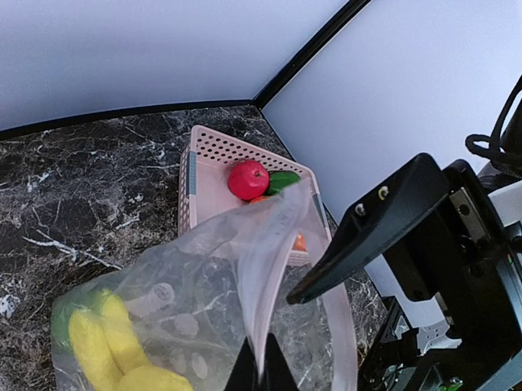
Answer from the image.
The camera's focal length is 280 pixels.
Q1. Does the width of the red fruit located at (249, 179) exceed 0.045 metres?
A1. yes

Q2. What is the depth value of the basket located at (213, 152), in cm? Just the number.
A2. 52.2

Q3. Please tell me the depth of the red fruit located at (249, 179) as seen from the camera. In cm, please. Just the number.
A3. 51.4

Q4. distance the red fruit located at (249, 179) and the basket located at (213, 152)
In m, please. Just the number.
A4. 0.086

